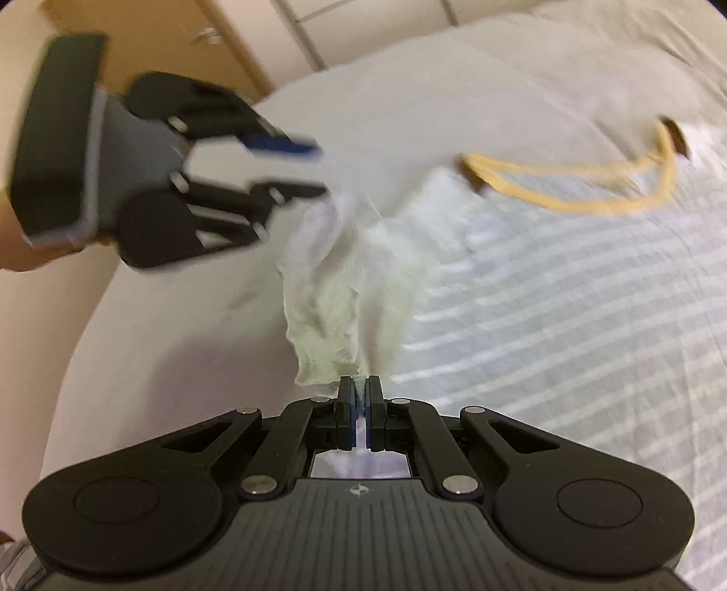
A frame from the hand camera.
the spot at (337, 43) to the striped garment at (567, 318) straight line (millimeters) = 1909
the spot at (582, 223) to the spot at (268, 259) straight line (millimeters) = 261
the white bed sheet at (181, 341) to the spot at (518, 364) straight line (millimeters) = 286
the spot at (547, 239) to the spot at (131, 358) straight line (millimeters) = 425
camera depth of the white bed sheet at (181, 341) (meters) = 0.292
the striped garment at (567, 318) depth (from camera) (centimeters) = 16.2
